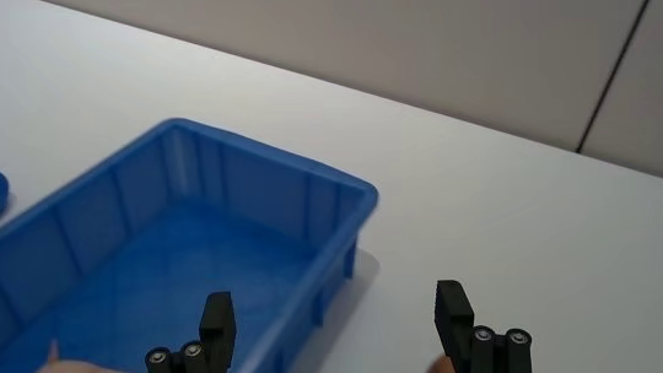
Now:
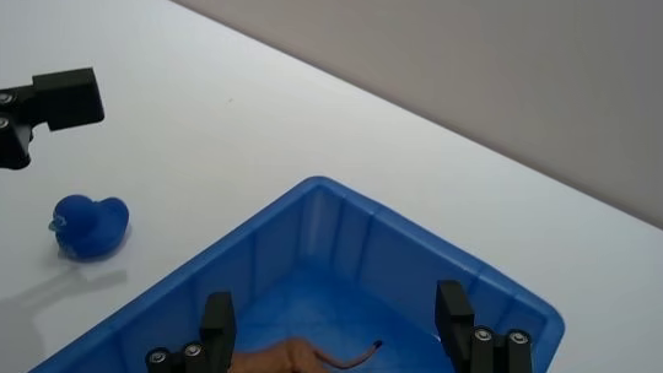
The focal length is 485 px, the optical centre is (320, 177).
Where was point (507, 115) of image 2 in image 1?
[363, 57]
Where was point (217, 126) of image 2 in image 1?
[98, 105]
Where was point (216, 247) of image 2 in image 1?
[76, 182]
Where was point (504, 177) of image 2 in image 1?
[366, 110]
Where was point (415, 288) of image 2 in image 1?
[270, 199]
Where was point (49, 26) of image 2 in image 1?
out of view
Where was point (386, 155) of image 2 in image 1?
[259, 107]
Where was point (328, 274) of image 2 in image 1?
[201, 206]
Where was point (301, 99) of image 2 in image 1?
[180, 73]
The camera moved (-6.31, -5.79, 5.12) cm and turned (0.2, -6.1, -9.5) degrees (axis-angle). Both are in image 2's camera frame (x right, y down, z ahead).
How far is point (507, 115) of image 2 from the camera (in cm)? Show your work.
Match in image 1: (363, 57)
Lens distortion: small
Corrected for the turn = (363, 57) rotated by (-0.2, 6.1, 9.5) degrees = (435, 70)
Disparity in x = 435 - 507 = -72 px
Pixels from centre = 435 - 320 = 115 px
Depth = (focal length * move right - pixels from centre * move ahead) / disparity = (485 * (-6.31) - 115 * 5.12) / (-72) = (-3060.35 - 588.8) / (-72) = -3649.15 / (-72) = 50.7 cm
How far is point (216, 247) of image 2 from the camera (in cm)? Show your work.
Match in image 1: (76, 182)
Lens distortion: small
Corrected for the turn = (76, 182) rotated by (-0.2, 6.1, 9.5) degrees = (140, 149)
Disparity in y = 149 - 247 = -98 px
Pixels from centre = 149 - 177 = -28 px
Depth = (focal length * move down - pixels from centre * move ahead) / disparity = (485 * (-5.79) - (-28) * 5.12) / (-98) = (-2808.15 - (-143.36)) / (-98) = -2664.79 / (-98) = 27.2 cm
